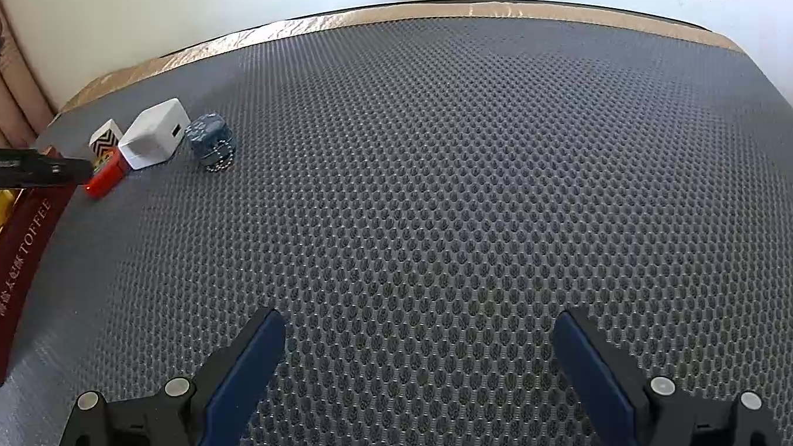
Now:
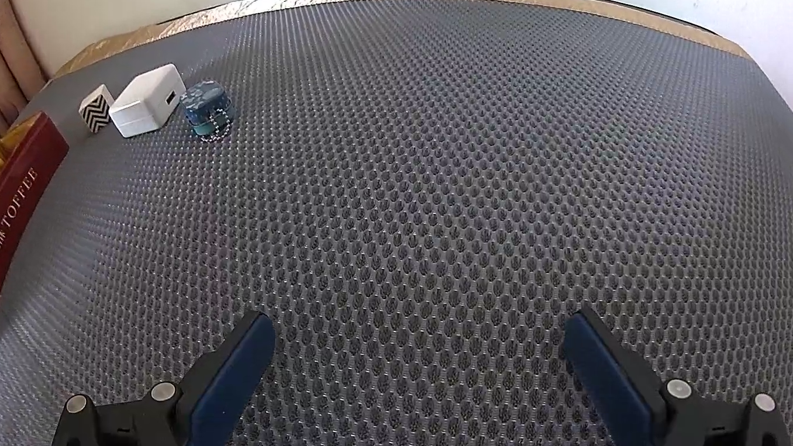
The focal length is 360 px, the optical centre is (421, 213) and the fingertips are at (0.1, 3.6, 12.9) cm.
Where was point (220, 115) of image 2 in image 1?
[223, 146]
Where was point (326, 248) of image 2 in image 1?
[322, 266]
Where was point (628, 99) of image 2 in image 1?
[617, 101]
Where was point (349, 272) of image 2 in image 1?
[344, 286]
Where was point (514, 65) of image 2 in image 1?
[502, 77]
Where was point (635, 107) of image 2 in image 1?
[624, 108]
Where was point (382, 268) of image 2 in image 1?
[374, 282]
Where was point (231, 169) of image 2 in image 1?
[235, 196]
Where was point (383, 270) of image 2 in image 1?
[375, 284]
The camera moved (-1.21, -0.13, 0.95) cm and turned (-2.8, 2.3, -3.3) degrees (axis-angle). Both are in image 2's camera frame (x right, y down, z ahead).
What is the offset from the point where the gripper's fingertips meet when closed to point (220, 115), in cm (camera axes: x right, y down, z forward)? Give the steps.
Match in image 1: (223, 146)
Lens distortion: too large to triangulate
Depth ≈ 19.9 cm
Right of the camera ≈ -12.9 cm
Down from the camera ≈ -6.3 cm
From the fingertips = (right, down, depth) - fingertips = (-12.9, -6.3, 19.9) - (0.1, 3.6, 12.9) = (-13.0, -9.9, 7.0) cm
Is that point where the fingertips would close? no
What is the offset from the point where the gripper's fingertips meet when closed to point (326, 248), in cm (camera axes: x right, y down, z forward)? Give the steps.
Match in image 1: (322, 266)
Lens distortion: small
Without the rotation = (322, 266) rotated by (2.8, -2.3, 3.3) degrees = (304, 242)
Disparity in x = 304 - 326 = -22 px
Pixels from centre = 304 - 421 = -117 px
Depth = (focal length * move right - pixels from centre * move ahead) / disparity = (360 * (-1.21) - (-117) * 0.95) / (-22) = (-435.6 - (-111.15)) / (-22) = -324.45 / (-22) = 14.7 cm
Right of the camera = (x - centre x) * depth / focal length = (326 - 421) * 14.7 / 360 = -3.9 cm
Down from the camera = (y - centre y) * depth / focal length = (248 - 213) * 14.7 / 360 = 1.4 cm
From the fingertips = (right, down, depth) - fingertips = (-3.9, 1.4, 14.7) - (0.1, 3.6, 12.9) = (-4.0, -2.2, 1.8) cm
Is that point where the fingertips would close? no
